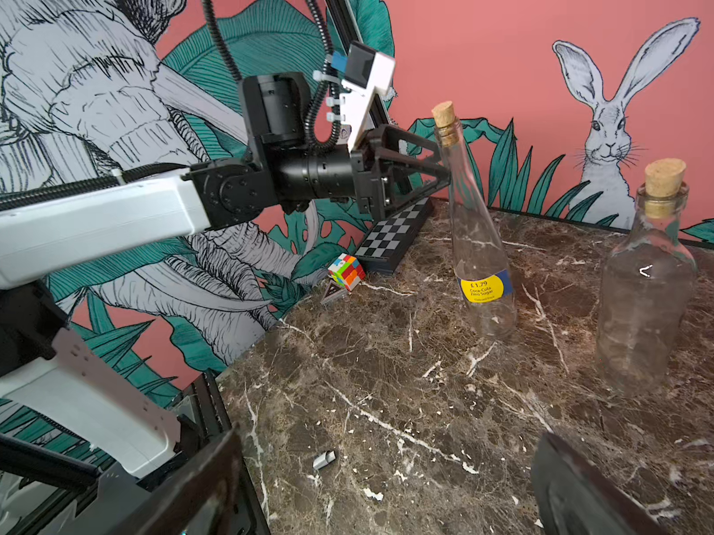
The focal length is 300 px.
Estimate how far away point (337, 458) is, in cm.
45.9
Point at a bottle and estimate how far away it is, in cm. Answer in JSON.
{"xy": [482, 273], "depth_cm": 39.9}
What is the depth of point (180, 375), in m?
0.703
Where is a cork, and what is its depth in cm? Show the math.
Location: (663, 173)
Edge pixels: (665, 158), (665, 198)
Size in the image = 198 - 158 = 40 px
Real size ≈ 2.7 cm
Distance from the camera = focal length × real size / size in the image = 300 × 2.7 / 40 = 20.2 cm
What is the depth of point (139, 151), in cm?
55.3
